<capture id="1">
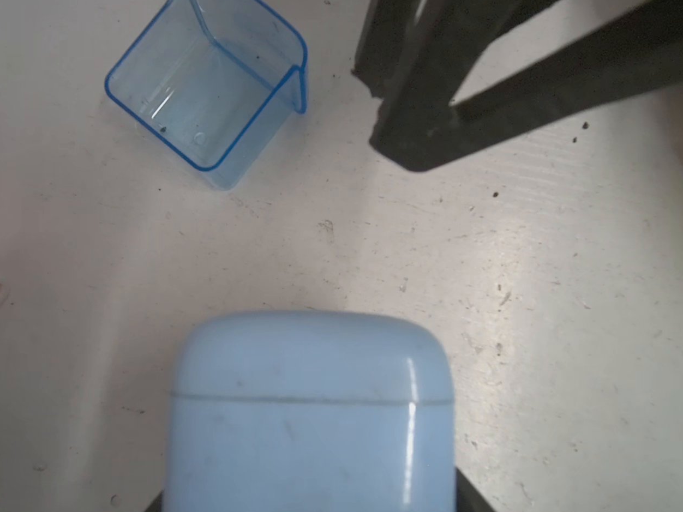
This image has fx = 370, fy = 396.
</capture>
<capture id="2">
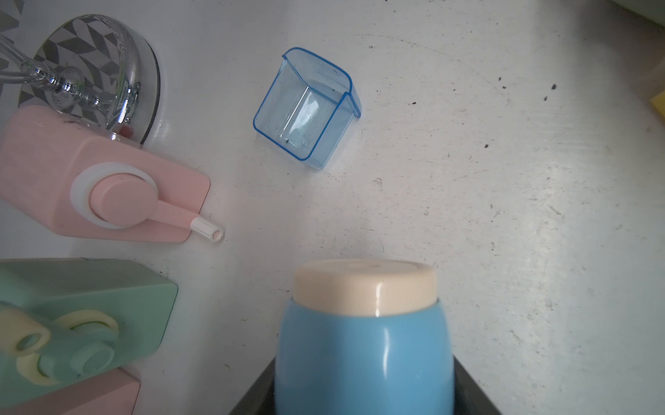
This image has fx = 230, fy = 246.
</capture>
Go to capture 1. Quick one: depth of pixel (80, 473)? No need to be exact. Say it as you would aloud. five inches
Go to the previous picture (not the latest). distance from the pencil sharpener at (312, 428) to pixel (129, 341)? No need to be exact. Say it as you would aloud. four inches
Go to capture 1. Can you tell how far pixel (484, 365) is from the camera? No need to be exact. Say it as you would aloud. six inches
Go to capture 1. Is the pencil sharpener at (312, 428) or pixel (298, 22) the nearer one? the pencil sharpener at (312, 428)
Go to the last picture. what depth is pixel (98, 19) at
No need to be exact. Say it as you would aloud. nine inches
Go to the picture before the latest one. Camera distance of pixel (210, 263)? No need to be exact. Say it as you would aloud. six inches
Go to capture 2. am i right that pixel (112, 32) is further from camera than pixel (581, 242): yes
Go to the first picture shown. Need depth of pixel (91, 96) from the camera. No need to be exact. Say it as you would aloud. six inches
